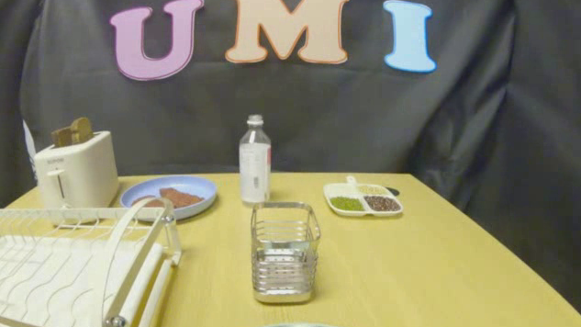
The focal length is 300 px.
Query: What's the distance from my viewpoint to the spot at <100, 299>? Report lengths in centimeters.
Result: 17.4 centimetres
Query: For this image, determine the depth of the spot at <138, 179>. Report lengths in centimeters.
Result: 74.8 centimetres
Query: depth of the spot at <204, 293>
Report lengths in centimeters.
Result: 34.5 centimetres
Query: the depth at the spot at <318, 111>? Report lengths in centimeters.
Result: 87.9 centimetres
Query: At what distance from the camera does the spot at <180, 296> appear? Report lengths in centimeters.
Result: 33.6 centimetres
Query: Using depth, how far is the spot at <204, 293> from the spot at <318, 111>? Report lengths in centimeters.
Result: 67.6 centimetres
